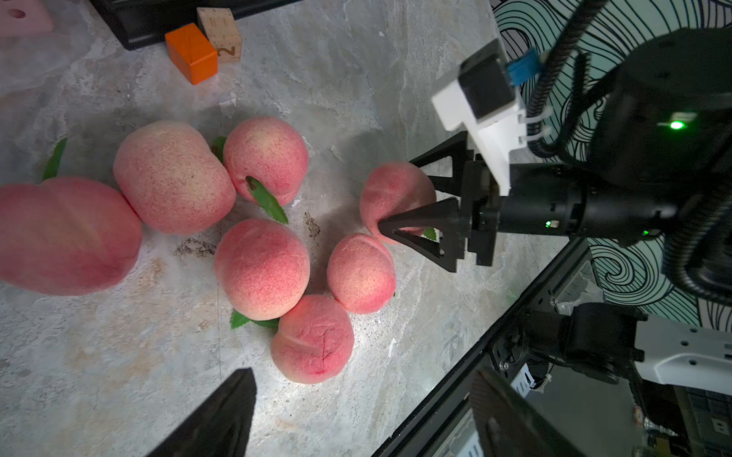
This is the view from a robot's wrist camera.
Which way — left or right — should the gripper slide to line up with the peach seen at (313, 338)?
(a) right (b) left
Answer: b
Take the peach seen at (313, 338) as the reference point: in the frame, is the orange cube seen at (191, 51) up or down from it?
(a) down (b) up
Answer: b
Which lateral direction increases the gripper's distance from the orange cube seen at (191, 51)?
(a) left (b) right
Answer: b
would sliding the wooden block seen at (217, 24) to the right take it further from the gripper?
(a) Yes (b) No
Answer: b
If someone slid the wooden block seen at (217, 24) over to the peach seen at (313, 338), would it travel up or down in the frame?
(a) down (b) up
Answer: a
